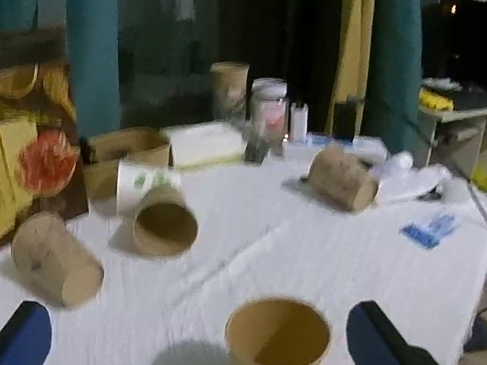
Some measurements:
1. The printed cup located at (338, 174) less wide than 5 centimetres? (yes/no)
No
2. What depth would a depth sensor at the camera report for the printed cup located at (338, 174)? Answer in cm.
52.5
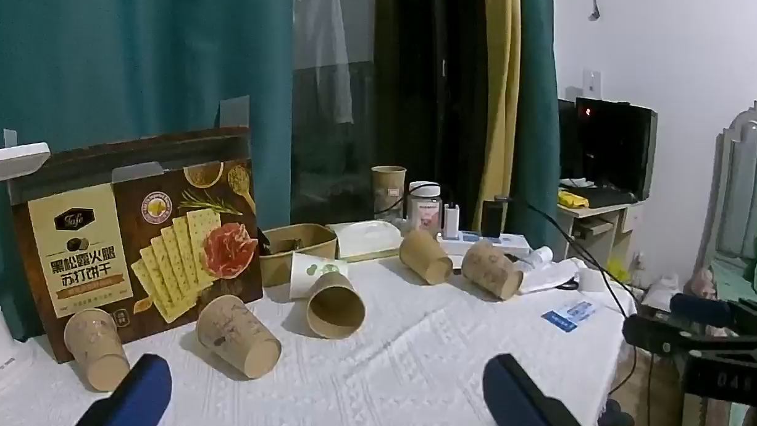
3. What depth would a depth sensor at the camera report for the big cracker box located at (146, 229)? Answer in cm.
43.6
